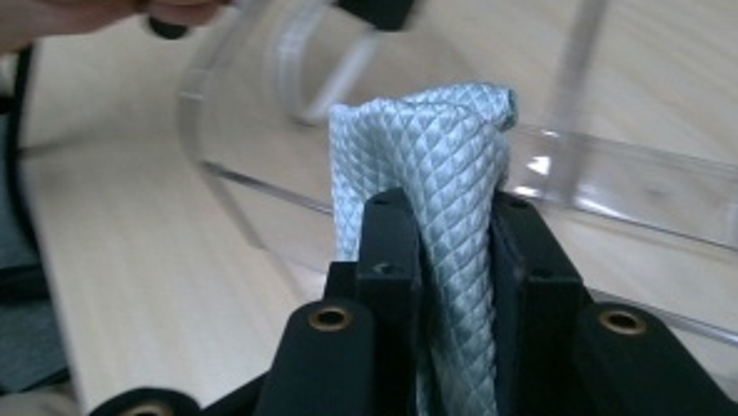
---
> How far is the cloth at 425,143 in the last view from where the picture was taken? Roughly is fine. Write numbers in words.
nine centimetres
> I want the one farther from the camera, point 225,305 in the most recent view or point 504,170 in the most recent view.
point 225,305 in the most recent view
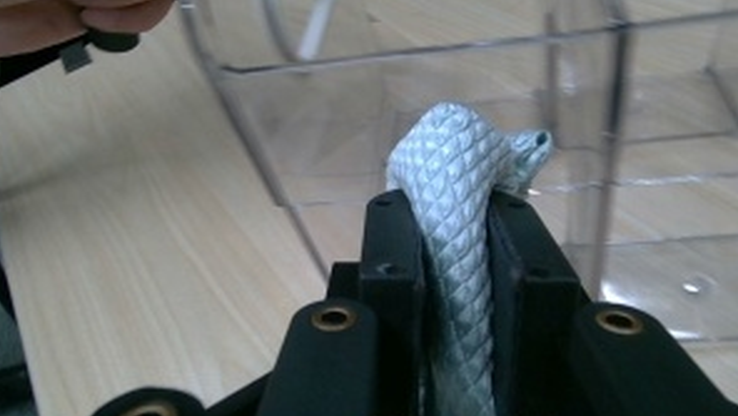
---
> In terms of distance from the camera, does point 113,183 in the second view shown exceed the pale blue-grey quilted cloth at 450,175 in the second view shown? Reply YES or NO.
YES
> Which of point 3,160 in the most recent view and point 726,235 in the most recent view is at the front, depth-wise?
point 726,235 in the most recent view
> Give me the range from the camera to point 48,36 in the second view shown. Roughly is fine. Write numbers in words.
twenty-five centimetres
